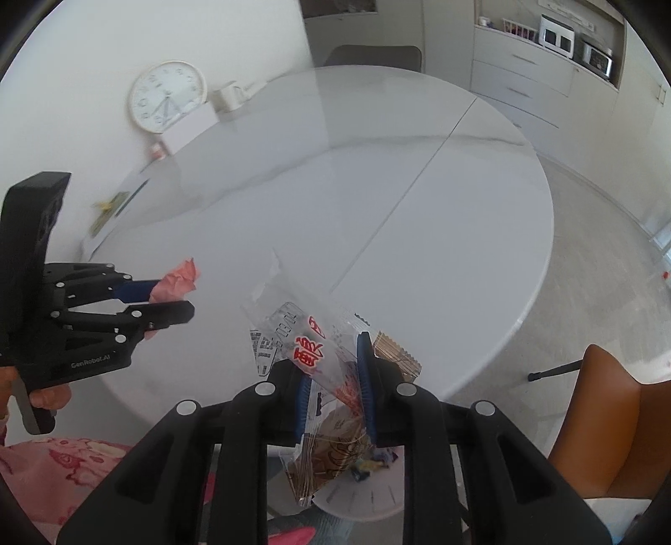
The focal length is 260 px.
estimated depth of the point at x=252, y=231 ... 13.7 in
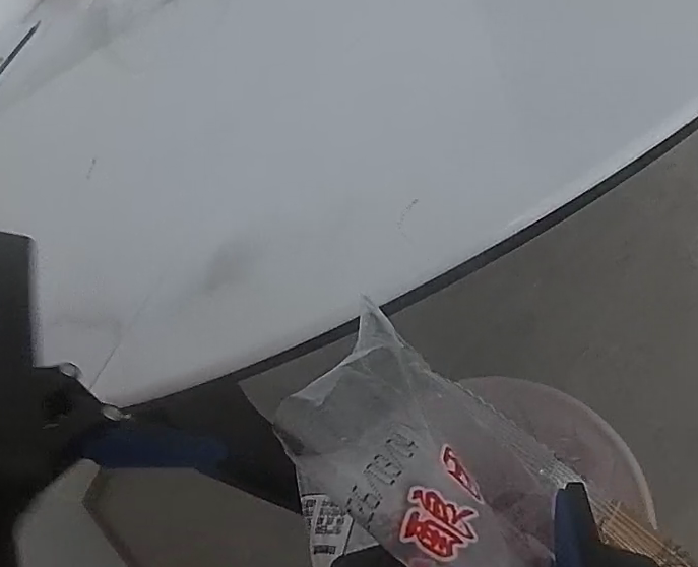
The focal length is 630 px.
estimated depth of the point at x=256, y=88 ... 14.1 in
